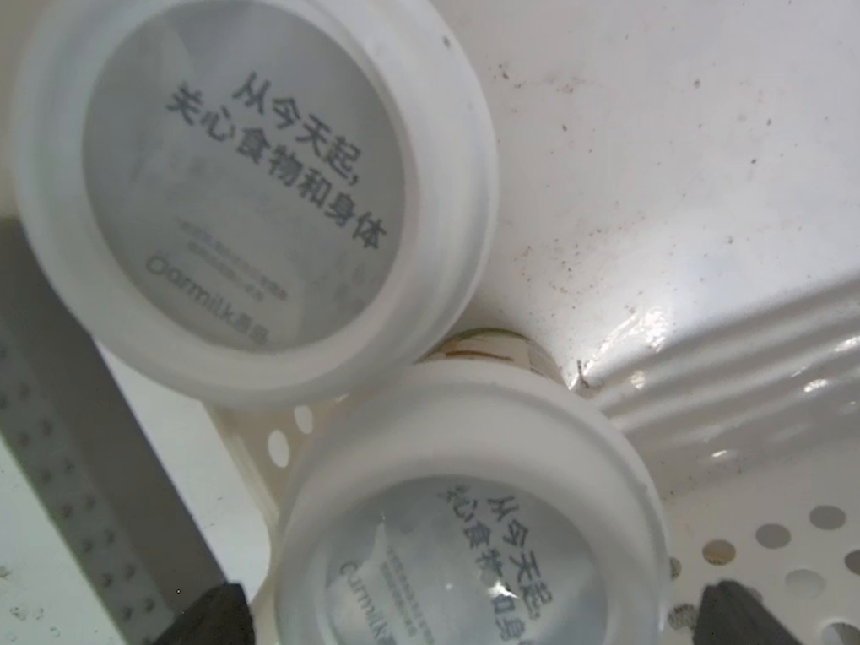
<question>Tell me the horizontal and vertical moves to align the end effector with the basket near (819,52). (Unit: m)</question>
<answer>0.087 right, 0.073 up</answer>
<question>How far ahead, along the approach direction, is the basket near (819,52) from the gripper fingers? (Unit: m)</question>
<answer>0.092</answer>
